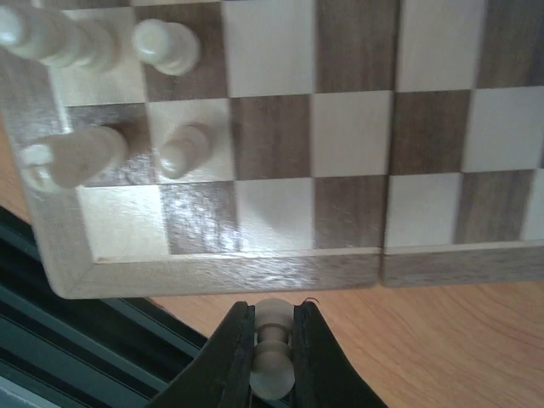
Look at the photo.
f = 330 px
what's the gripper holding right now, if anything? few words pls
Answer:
a pale chess pawn
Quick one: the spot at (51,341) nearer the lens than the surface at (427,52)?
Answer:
no
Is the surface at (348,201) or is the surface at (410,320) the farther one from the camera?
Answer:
surface at (410,320)
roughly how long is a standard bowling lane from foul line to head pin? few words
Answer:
about 18 meters (60 feet)
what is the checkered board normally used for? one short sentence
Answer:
It is normally used for playing board games such as chess.
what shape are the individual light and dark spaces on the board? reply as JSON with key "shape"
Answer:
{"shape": "square"}
